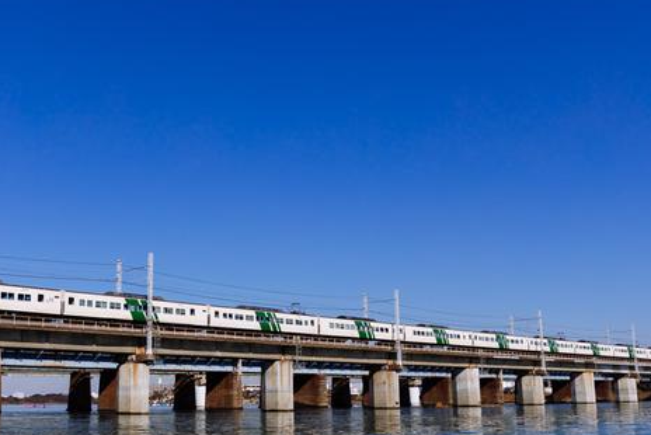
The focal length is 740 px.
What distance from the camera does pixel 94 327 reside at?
75.5m

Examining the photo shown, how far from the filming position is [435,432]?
5545 cm

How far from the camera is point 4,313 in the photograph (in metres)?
72.5

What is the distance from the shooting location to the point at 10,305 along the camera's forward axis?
72.4m

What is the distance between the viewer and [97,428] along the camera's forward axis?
6094 cm

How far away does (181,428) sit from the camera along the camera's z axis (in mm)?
61760

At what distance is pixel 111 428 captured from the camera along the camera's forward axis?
60538 mm

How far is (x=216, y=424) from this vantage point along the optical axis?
69.8 metres

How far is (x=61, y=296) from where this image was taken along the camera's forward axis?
76.6 metres
